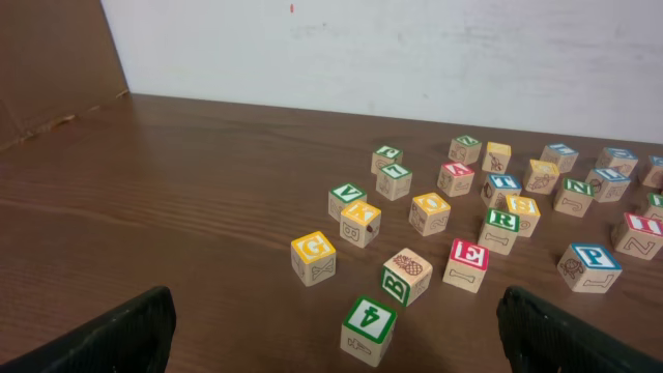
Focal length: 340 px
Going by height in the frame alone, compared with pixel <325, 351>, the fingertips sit higher.
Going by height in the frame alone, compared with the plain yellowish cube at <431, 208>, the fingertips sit lower.
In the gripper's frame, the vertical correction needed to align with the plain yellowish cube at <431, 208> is 0.096 metres down.
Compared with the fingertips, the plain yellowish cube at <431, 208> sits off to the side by 0.098 metres right.
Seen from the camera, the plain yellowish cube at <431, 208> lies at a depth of 0.337 metres.
